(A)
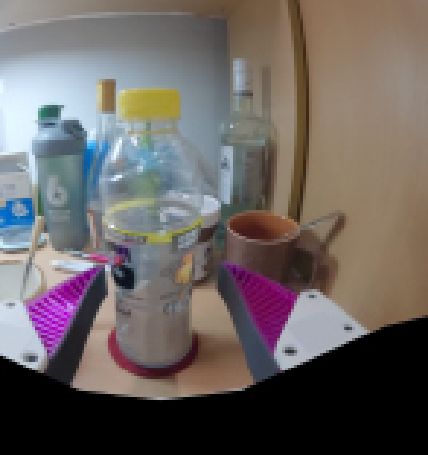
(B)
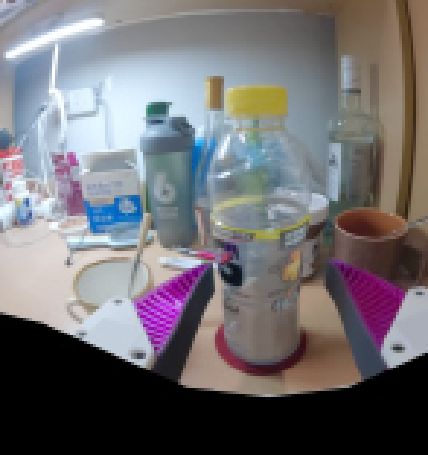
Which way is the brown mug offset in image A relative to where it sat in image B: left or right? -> left
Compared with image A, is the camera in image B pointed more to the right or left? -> left
